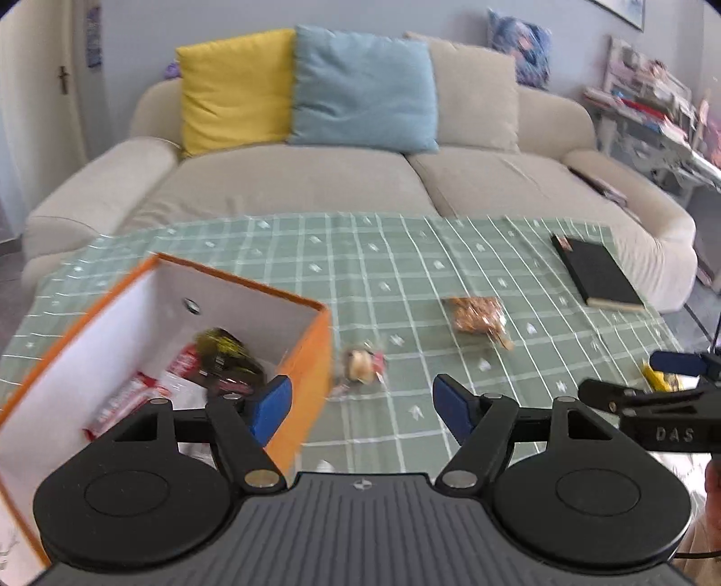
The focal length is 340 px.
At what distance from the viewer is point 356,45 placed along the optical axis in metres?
0.79

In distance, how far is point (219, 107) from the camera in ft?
2.78

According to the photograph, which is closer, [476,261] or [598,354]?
[598,354]

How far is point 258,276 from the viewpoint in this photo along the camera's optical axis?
47.4cm

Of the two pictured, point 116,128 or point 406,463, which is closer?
point 406,463

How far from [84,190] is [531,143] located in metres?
1.49

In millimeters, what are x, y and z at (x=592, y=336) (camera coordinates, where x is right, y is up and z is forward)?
(336, -51, 407)

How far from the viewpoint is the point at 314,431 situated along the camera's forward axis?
0.30 metres

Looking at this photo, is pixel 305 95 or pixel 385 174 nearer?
pixel 385 174

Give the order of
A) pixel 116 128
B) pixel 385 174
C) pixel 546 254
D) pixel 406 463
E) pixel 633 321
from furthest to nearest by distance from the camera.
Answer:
pixel 116 128 → pixel 385 174 → pixel 546 254 → pixel 633 321 → pixel 406 463

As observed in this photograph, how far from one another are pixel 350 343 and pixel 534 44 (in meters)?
1.45

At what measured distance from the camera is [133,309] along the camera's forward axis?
0.30m

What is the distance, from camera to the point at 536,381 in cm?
35.2

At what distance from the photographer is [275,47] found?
0.78m

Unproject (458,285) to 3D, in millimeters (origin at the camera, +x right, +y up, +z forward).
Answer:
(139, 22, 477)

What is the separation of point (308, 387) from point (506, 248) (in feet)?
1.50

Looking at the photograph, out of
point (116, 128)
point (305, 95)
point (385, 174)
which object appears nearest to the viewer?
point (385, 174)

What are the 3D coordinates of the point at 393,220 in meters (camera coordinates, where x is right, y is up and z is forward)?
(0.058, 0.151, 0.617)

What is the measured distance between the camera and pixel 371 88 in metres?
0.83

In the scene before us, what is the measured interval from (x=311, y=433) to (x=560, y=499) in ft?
0.93

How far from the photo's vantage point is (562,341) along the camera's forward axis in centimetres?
40.0

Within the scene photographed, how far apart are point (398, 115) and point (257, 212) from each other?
535mm

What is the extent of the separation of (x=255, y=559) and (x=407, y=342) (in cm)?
36.2
